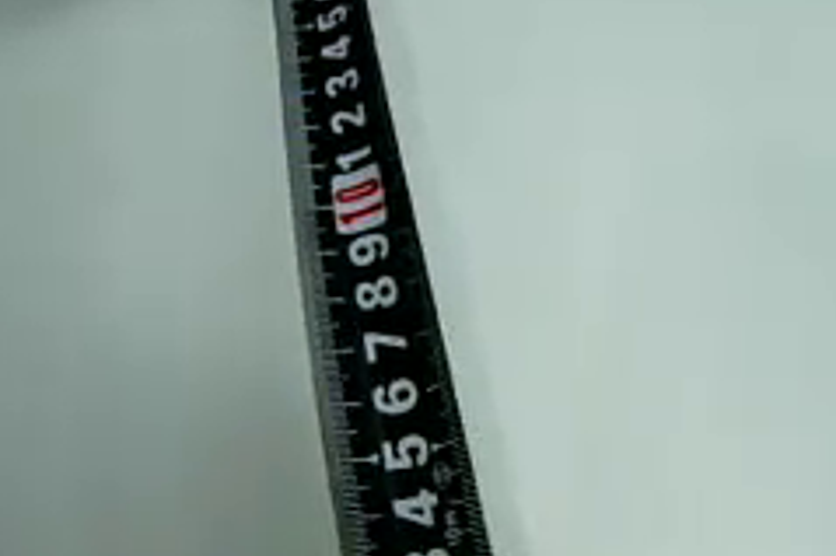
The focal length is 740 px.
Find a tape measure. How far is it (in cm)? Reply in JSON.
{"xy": [404, 484], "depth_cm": 11.3}
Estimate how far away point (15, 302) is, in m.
0.14
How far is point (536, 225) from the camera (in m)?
0.15
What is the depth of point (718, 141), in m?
0.15
